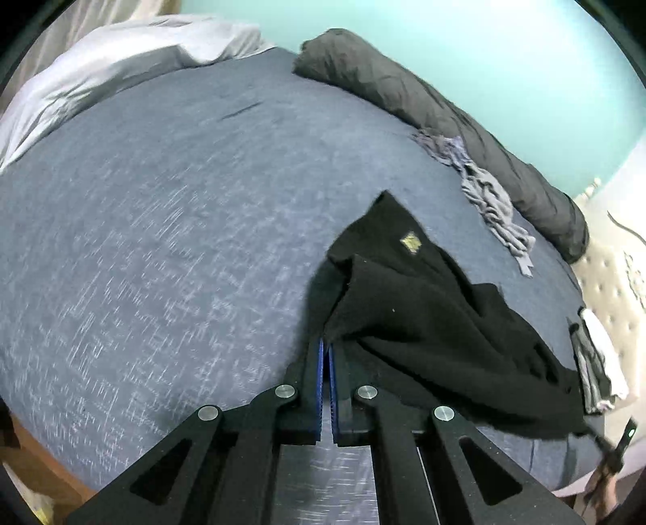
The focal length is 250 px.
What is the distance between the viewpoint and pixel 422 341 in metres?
0.24

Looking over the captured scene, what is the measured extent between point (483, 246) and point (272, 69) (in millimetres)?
921

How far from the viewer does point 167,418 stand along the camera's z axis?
5.45 inches

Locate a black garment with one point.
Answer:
[424,307]

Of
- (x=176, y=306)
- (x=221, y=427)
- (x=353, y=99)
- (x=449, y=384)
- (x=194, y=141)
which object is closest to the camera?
(x=221, y=427)

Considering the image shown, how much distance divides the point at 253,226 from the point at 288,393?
229 mm

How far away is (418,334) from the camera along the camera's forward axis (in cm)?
23.3

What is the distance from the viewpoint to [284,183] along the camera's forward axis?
1.105ft

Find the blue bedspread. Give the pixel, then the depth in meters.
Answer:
[162,242], 0.211 meters

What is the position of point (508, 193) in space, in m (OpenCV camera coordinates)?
(0.833, -0.369, 0.857)

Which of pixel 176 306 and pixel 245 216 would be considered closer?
pixel 176 306

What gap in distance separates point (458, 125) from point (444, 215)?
62.4 cm

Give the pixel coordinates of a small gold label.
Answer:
(411,243)

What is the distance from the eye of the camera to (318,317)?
9.77 inches

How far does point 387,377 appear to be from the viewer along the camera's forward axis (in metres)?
0.22

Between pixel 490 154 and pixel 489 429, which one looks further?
pixel 490 154

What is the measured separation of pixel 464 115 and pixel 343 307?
3.776 feet

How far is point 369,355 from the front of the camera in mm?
228

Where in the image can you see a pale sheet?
[101, 73]

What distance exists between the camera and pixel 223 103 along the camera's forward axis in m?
0.42

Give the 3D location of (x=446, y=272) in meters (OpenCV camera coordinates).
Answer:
(0.175, -0.003, 0.326)
